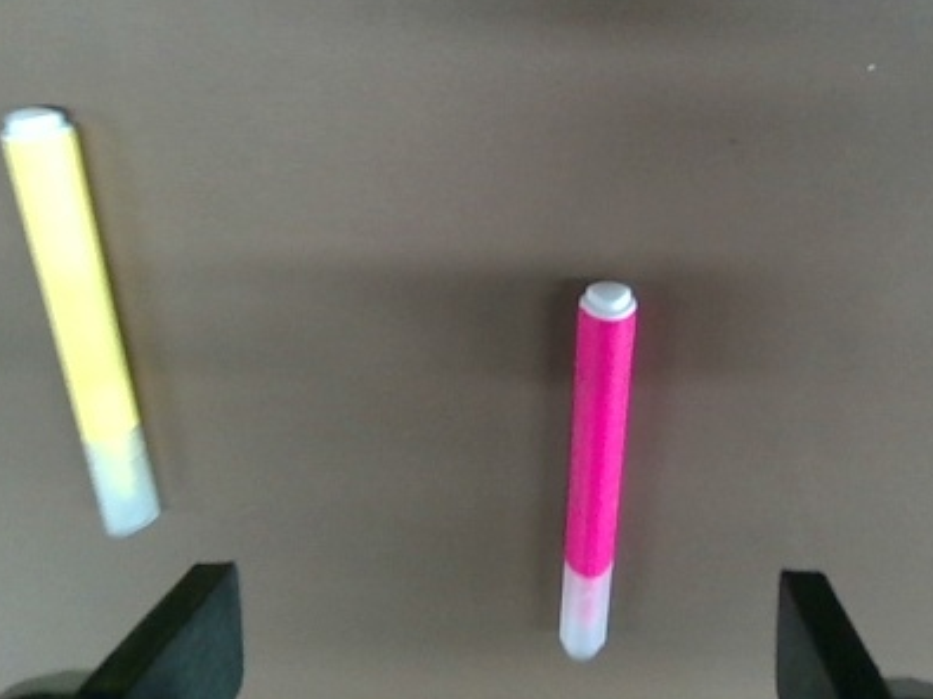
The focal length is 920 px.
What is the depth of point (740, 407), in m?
0.273
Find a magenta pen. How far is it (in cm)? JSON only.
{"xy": [596, 452], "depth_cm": 26.7}
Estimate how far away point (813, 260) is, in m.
0.253
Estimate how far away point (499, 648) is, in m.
0.317
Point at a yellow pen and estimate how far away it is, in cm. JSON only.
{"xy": [79, 310], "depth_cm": 25.6}
